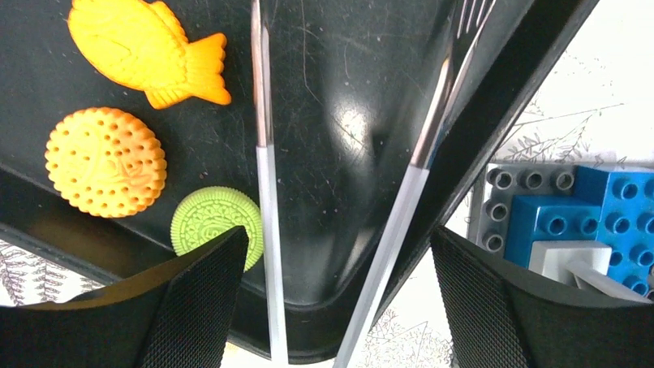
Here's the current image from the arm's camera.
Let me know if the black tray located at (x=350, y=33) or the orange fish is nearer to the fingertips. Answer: The black tray.
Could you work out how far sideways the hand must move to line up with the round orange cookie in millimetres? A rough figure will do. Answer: Left 99 mm.
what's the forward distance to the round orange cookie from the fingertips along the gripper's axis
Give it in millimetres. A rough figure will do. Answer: 19 mm.
